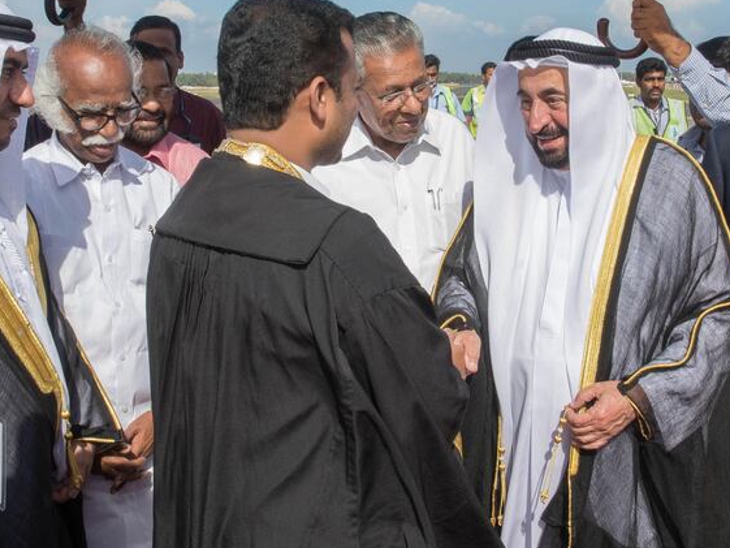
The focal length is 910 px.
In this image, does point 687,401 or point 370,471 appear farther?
point 687,401

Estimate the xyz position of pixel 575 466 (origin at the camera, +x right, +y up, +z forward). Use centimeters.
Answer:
(66, -60, 284)

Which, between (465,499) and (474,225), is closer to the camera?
(465,499)

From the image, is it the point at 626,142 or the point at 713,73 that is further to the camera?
the point at 713,73

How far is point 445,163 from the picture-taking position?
3.88 meters

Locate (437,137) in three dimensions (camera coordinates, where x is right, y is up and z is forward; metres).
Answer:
(0.32, 0.60, 3.95)

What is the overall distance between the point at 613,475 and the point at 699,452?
0.33 m

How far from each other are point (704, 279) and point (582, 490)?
79 cm

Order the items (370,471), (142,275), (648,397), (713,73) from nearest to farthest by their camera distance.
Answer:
(370,471) < (648,397) < (142,275) < (713,73)

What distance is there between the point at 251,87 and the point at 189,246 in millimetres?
373

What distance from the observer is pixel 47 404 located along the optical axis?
8.01 ft

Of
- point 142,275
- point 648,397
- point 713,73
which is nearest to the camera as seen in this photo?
point 648,397

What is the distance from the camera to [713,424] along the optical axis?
3.06m

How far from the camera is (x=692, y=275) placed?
294 cm

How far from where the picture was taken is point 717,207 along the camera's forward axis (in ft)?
9.72

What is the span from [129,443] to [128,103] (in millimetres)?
1189

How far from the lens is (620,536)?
2850 millimetres

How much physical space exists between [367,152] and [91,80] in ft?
3.88

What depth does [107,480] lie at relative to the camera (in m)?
3.04

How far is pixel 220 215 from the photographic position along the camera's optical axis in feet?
6.34

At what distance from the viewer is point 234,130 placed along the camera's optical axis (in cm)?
206

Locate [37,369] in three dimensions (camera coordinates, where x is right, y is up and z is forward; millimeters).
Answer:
(-864, -250, 2425)

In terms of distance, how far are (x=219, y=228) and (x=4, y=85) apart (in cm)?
120
